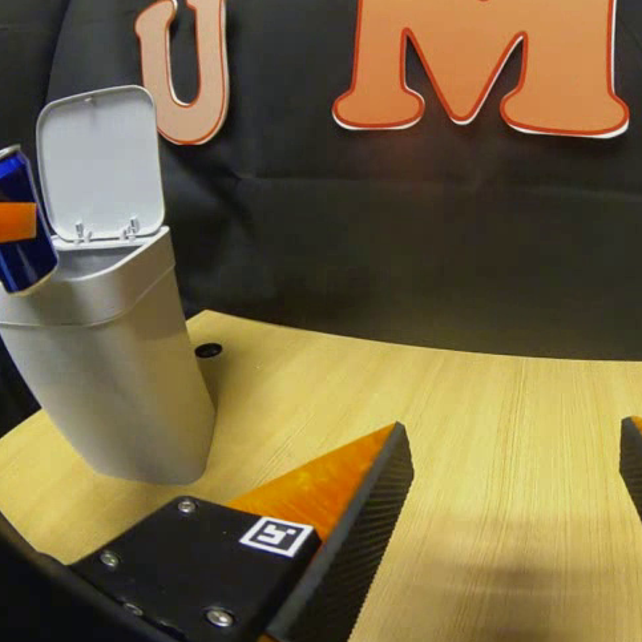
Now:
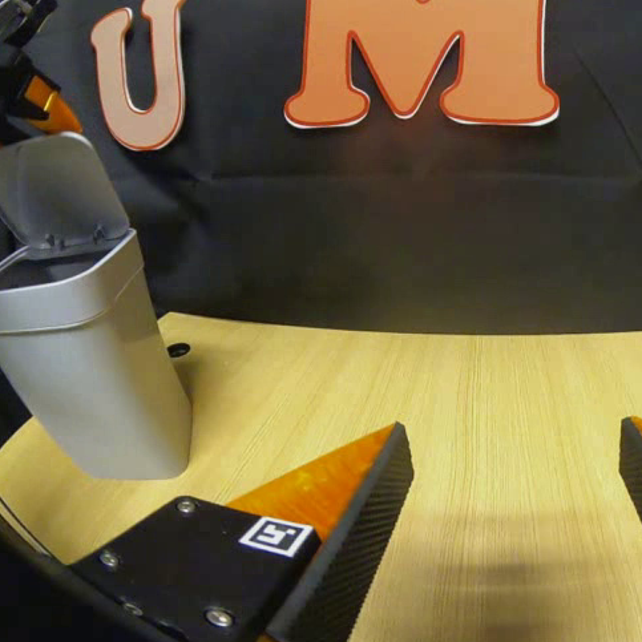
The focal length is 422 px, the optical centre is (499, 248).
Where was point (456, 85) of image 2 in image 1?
[518, 91]
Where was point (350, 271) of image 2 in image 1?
[396, 282]
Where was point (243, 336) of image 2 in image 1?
[279, 342]
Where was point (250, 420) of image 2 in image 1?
[276, 430]
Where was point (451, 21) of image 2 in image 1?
[514, 21]
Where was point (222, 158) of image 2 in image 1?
[266, 157]
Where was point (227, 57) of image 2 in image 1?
[275, 52]
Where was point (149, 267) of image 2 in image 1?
[181, 266]
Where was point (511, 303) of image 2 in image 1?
[563, 325]
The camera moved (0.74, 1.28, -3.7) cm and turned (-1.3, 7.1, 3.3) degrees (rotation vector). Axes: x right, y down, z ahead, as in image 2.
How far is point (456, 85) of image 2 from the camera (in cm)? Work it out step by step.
Match in image 1: (518, 91)
Lens distortion: too large to triangulate
Estimated depth ≈ 47.6 cm
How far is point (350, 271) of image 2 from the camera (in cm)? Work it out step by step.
Match in image 1: (396, 282)
Lens distortion: too large to triangulate
Estimated depth ≈ 61.2 cm
